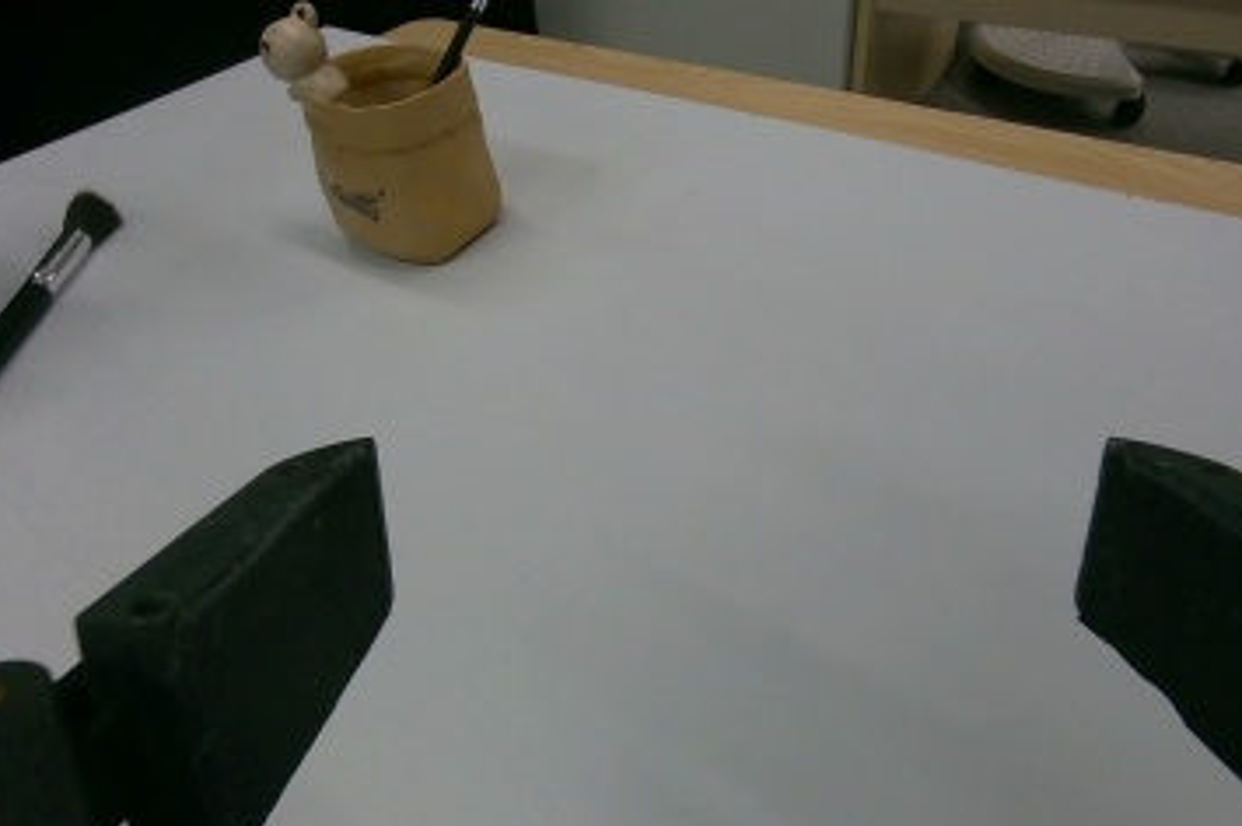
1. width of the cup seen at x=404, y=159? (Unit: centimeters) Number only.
7
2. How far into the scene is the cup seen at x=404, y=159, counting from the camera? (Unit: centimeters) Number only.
32
